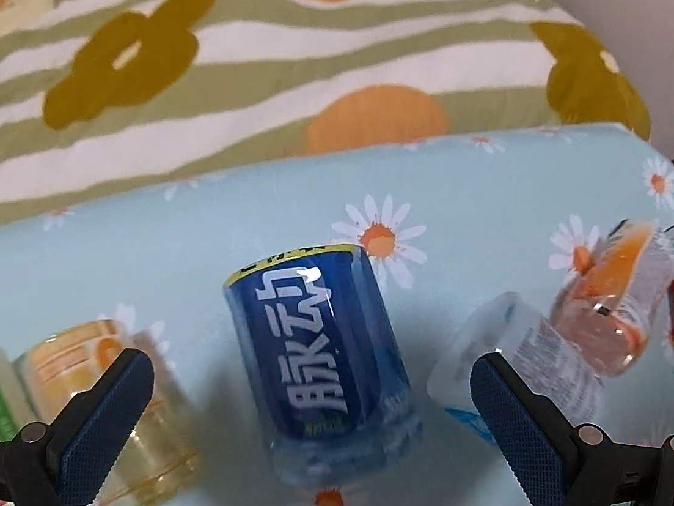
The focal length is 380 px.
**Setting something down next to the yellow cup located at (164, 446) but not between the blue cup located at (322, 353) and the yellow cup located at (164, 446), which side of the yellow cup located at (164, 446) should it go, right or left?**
left

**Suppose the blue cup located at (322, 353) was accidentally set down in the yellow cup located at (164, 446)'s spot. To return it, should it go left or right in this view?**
right

